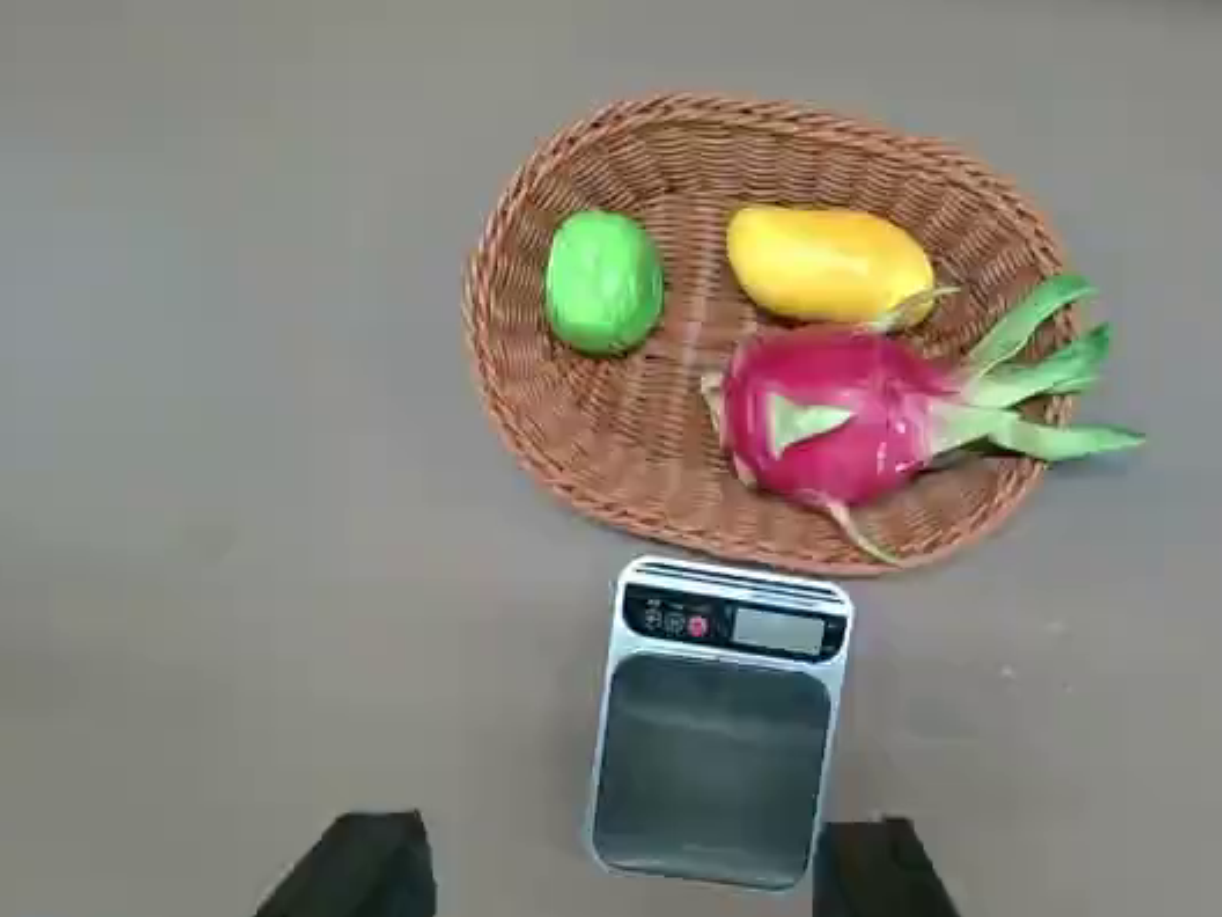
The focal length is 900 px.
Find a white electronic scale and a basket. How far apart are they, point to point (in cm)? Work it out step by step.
White electronic scale: at (716, 723), depth ≈ 56.2 cm
Basket: at (549, 429), depth ≈ 53.5 cm
Gap across the image ≈ 20.6 cm
Depth gap = 56.2 - 53.5 = 2.7 cm
Straight-line distance = √(gap across the image² + depth gap²) = √(20.6² + 2.7²) = 20.8 cm
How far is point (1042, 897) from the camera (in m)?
0.586
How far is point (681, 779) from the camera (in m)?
0.566
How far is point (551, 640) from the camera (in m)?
0.585
